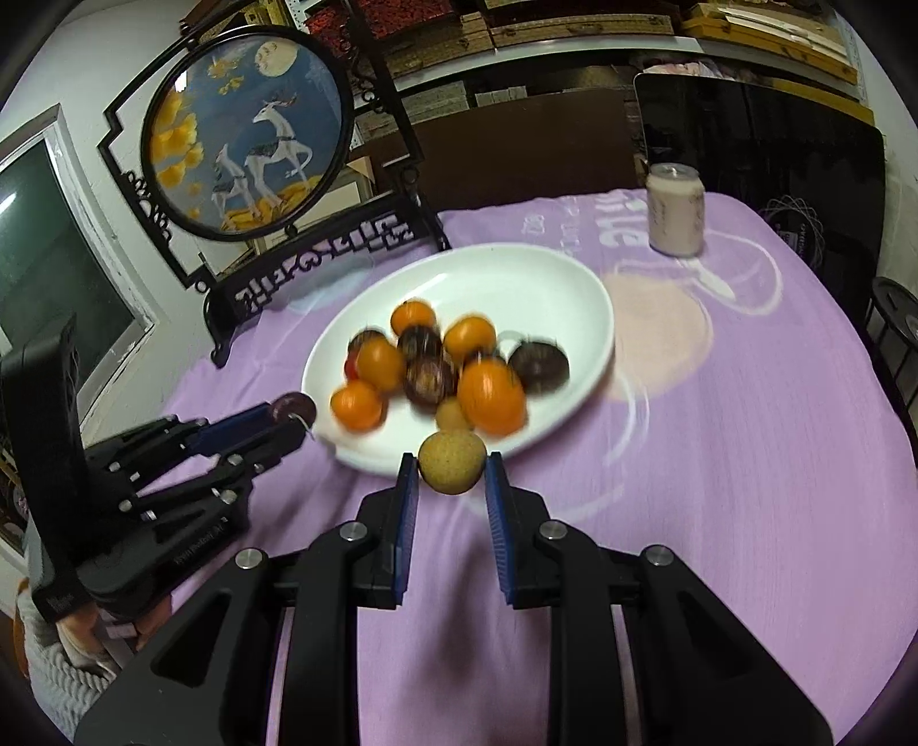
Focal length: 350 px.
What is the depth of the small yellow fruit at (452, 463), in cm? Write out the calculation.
True span ≈ 2.3 cm
Opposite edges: (452, 430), (452, 494)
Apparent span = 494 − 430 = 64 px
Distance from the camera = focal length × true span ÷ apparent span = 350 × 2.3 ÷ 64 = 12.6 cm
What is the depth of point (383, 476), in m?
0.23
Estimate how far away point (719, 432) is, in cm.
17.0
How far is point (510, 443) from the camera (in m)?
0.18
